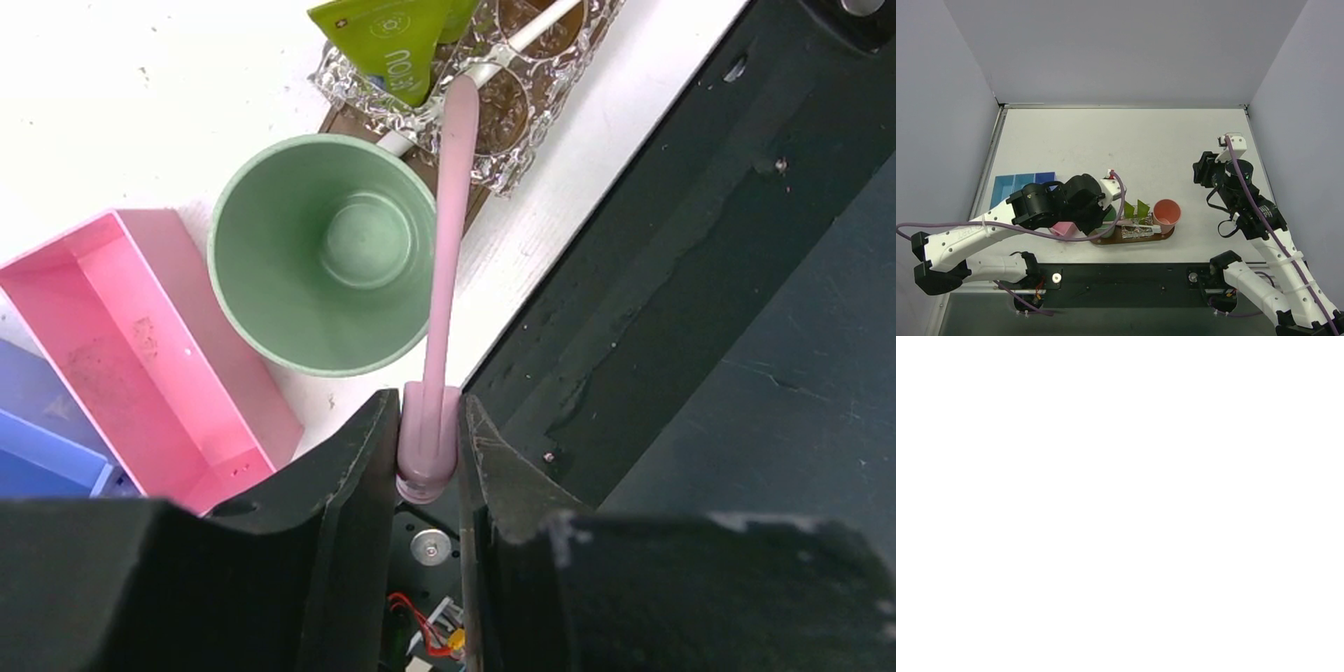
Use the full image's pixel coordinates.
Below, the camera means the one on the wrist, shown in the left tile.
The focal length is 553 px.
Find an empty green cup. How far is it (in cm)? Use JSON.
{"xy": [325, 252], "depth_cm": 32.1}
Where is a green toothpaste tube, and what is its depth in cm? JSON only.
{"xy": [389, 34], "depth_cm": 18.3}
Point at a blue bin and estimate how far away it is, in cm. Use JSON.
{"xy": [35, 448], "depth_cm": 36.1}
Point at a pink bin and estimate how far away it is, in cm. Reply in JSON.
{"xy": [133, 344], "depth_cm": 35.2}
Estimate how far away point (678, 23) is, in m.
0.329
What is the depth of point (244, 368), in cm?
32.9
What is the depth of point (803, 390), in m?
0.390
